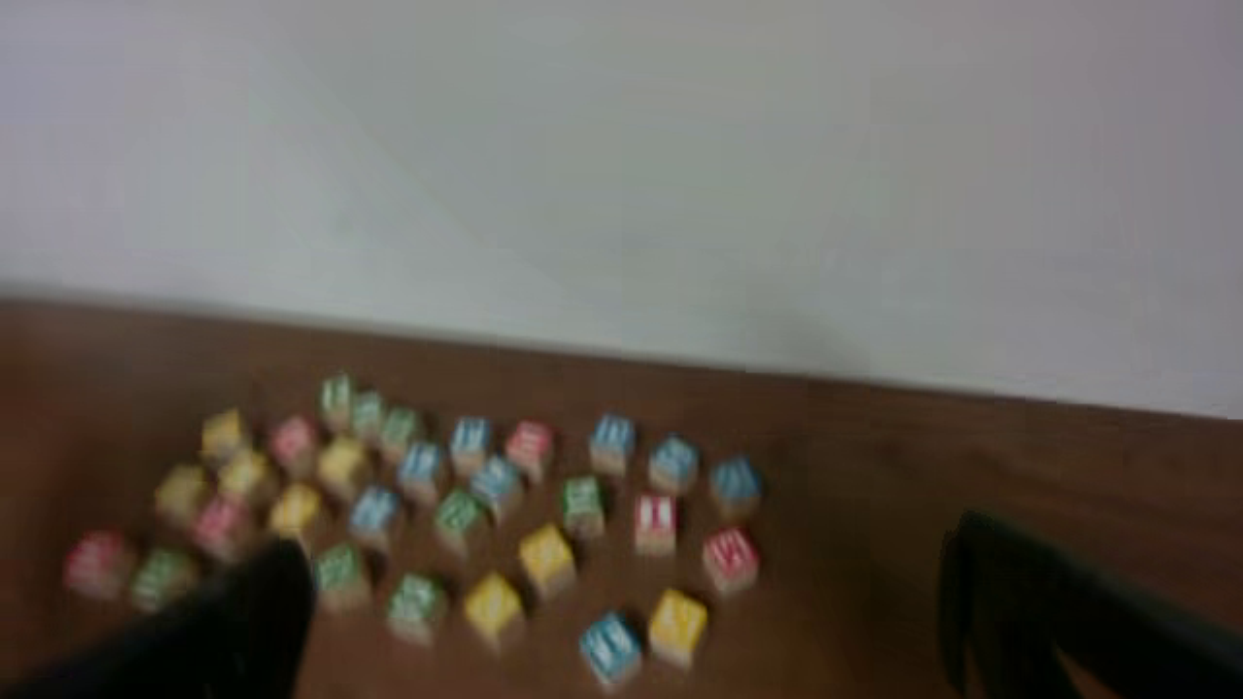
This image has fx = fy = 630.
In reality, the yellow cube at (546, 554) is 3.6 cm wide.
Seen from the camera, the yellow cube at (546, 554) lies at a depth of 46.1 cm.
